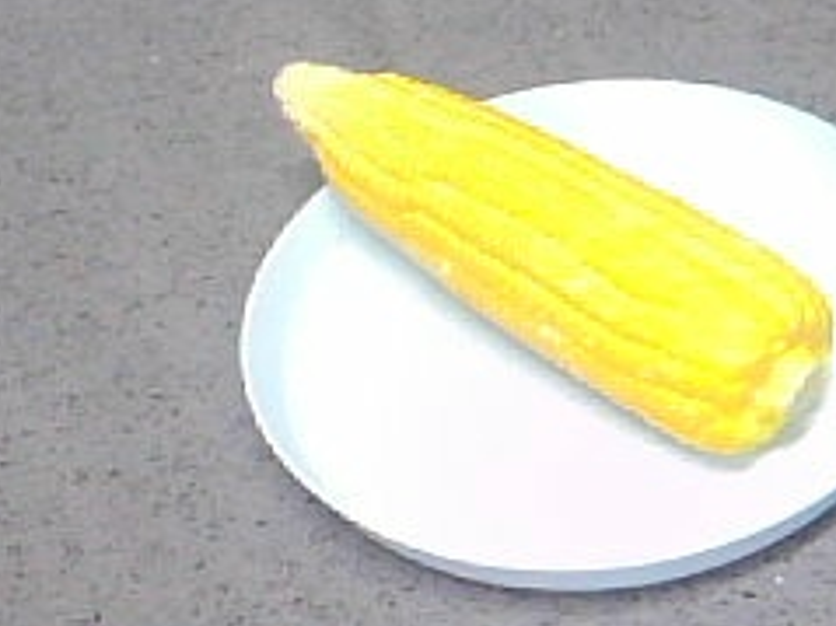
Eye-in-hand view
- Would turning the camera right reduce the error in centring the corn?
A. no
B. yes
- B.
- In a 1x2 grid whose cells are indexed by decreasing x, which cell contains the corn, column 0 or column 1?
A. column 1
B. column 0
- B.
